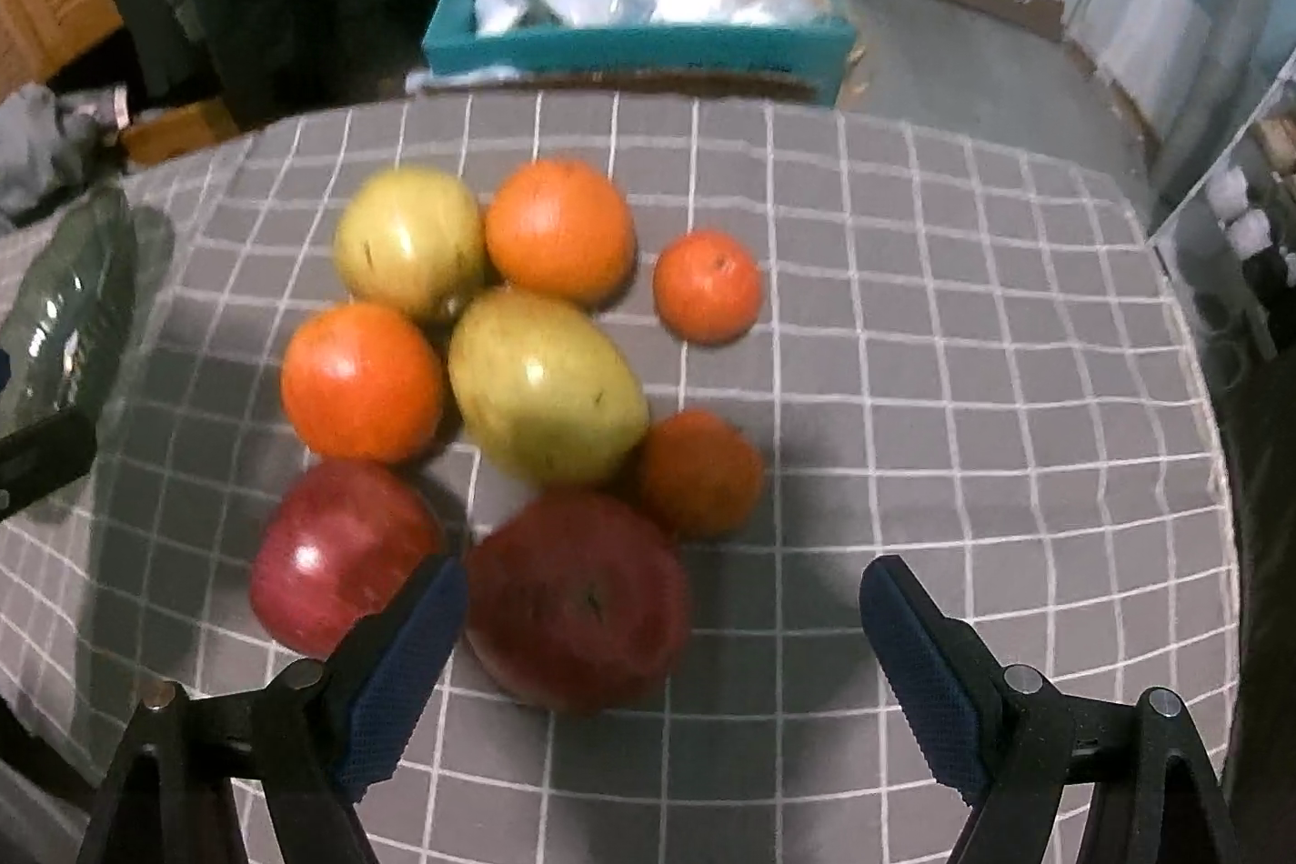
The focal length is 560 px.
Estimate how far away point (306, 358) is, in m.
0.17
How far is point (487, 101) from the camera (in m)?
0.26
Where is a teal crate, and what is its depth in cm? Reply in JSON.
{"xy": [810, 53], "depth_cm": 37.0}
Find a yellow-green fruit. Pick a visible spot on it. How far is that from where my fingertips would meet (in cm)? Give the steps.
Where the fingertips would meet: pixel (667, 568), depth ≈ 12.9 cm
Yellow-green fruit: pixel (547, 394), depth ≈ 16.9 cm
Ahead = object depth − fingertip depth = 16.9 − 12.9 = 4.0 cm
Right of the fingertips ≈ -3.6 cm
Down from the fingertips ≈ -4.3 cm
Distance = √(ahead² + right² + down²) = √(4.0² + (-3.6)² + (-4.3)²) = 6.9 cm
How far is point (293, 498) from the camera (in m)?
0.14
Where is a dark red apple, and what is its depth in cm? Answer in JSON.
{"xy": [346, 537], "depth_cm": 14.2}
